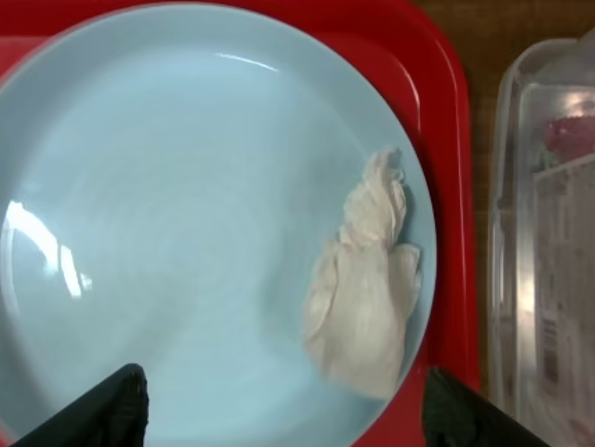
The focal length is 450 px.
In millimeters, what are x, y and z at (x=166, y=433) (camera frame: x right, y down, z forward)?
(-52, 83, 176)

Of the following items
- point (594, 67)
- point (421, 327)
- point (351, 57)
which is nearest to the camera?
point (594, 67)

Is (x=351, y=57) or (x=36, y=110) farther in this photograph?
(x=351, y=57)

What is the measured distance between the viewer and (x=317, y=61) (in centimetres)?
17.1

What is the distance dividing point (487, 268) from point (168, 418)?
5.52 inches

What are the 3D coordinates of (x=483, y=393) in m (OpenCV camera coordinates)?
(0.074, 0.067, 0.181)

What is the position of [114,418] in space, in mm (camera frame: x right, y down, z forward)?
(-31, 33, 76)

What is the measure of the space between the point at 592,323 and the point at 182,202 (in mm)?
145

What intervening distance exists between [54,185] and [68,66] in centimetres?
4.7

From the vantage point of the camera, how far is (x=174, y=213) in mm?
180

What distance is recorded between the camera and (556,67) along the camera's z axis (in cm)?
16.7

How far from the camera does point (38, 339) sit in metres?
0.174

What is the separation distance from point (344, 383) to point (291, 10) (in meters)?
0.148

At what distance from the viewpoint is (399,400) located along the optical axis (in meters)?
0.186

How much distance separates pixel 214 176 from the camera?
0.594ft

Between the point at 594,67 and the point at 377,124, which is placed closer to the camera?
the point at 594,67

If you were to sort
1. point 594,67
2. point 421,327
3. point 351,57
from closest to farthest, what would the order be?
point 594,67 < point 421,327 < point 351,57

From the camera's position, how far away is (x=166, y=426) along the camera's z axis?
0.176 metres

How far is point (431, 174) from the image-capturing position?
0.185 m

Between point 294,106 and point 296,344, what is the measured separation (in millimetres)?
94

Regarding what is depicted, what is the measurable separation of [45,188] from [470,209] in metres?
0.167

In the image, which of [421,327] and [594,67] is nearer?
[594,67]

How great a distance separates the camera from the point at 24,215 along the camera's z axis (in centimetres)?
17.4
